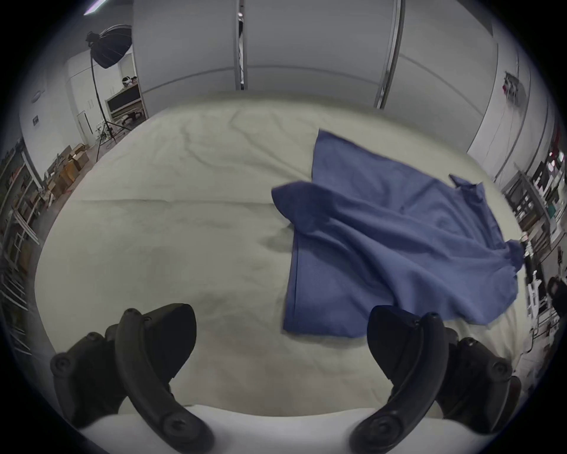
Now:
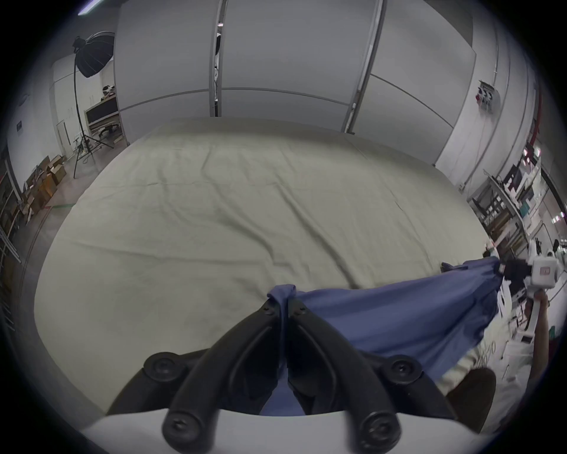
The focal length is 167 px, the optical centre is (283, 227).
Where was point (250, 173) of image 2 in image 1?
[284, 125]
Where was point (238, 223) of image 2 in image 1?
[271, 165]
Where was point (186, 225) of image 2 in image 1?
[207, 168]
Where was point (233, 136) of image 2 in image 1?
[263, 100]
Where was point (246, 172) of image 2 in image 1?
[279, 125]
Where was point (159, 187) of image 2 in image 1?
[181, 139]
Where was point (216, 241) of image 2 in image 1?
[242, 181]
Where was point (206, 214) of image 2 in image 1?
[232, 157]
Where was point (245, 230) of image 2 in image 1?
[279, 171]
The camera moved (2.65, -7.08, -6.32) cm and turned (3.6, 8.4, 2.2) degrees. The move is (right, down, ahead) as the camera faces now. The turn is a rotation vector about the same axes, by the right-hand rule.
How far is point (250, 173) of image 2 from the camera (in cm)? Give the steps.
Same point in image 1: (284, 125)
Lens distortion: too large to triangulate
Depth by eye: about 40.9 cm
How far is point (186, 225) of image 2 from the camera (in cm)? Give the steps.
Same point in image 1: (207, 168)
Lens distortion: too large to triangulate
Depth by eye: about 28.9 cm
